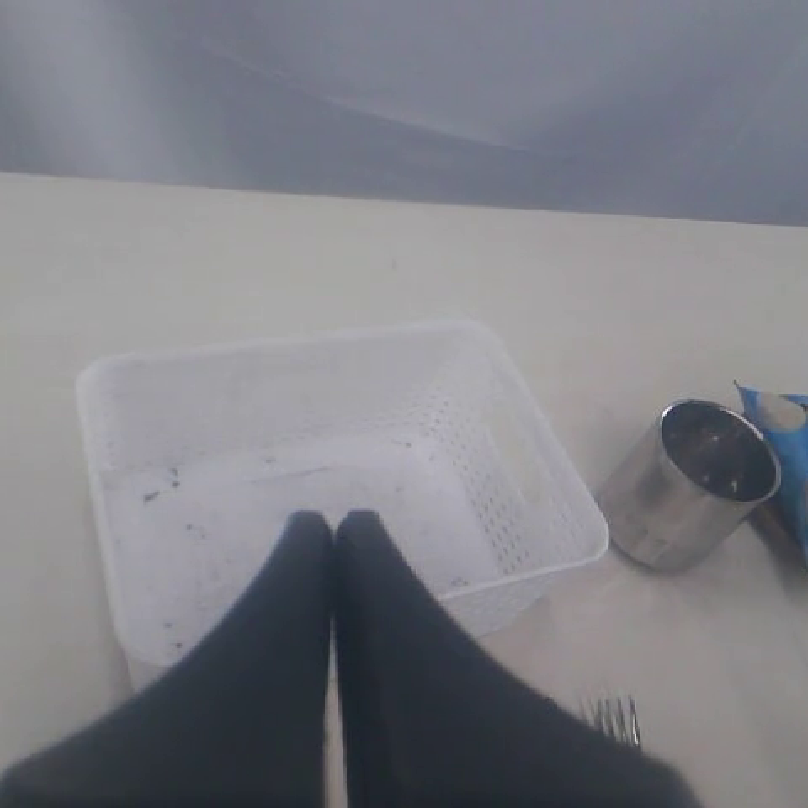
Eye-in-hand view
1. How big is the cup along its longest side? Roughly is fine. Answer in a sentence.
That's around 10 cm.
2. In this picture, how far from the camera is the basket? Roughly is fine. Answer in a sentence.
It's about 42 cm away.
